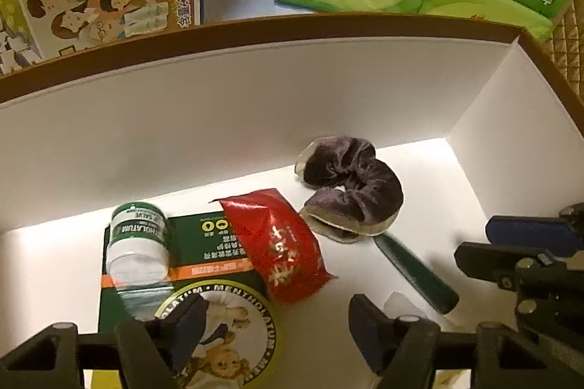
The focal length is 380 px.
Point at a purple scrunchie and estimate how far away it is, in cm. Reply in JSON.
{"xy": [355, 184], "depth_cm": 20.2}
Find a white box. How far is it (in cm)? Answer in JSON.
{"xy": [236, 91], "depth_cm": 16.3}
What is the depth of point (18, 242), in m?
0.196
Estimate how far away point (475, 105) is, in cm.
22.9
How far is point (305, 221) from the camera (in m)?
0.215
